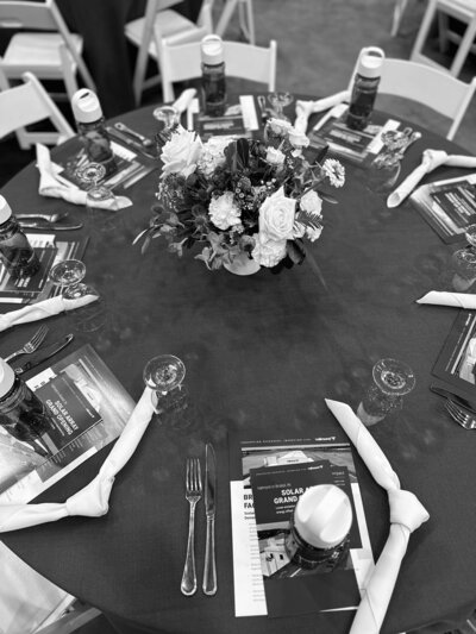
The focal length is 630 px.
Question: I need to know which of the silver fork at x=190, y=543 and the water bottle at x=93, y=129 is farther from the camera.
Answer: water bottle

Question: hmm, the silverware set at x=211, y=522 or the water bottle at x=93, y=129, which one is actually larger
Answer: silverware set

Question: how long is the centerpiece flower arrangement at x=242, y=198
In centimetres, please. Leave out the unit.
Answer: 32.7

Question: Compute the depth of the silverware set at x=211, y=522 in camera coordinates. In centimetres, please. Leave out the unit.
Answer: 95.3

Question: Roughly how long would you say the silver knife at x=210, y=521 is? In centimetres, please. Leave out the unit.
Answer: 22.7

